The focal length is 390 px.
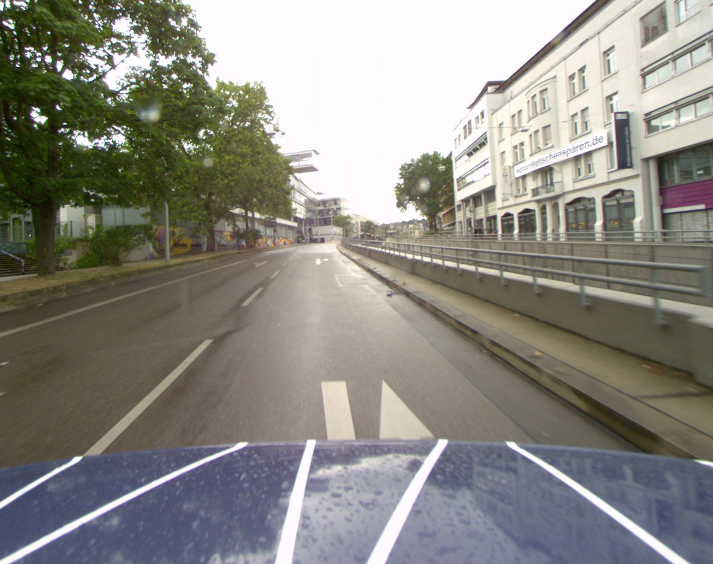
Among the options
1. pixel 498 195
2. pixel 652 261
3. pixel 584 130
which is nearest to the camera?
pixel 652 261

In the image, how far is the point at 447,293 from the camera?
960 centimetres

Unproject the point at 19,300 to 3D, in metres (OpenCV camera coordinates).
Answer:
(-9.30, 0.55, 9.78)

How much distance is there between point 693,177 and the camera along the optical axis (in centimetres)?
2842

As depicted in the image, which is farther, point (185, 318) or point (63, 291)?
point (63, 291)

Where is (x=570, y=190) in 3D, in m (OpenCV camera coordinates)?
(18.28, -8.08, 35.77)

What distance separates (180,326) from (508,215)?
1838 inches

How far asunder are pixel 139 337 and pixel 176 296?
16.7 ft

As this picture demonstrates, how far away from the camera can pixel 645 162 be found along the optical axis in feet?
92.9

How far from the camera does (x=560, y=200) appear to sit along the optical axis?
37.3 metres

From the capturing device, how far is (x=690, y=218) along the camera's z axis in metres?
26.8

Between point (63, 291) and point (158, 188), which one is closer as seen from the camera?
point (63, 291)

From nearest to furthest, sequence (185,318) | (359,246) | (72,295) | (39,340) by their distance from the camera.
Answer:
1. (39,340)
2. (185,318)
3. (72,295)
4. (359,246)

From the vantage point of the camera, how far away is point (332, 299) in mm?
10030

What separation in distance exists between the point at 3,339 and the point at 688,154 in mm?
36795

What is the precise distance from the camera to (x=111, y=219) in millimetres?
32528

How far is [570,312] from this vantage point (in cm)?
528

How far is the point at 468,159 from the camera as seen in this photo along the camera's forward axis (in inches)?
2256

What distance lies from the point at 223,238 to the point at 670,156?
4188 cm

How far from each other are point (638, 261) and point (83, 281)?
19745 millimetres

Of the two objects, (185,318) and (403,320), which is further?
(185,318)

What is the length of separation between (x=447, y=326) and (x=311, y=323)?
2.48 meters

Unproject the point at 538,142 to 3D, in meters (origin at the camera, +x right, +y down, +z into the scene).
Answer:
(17.09, -13.45, 38.47)
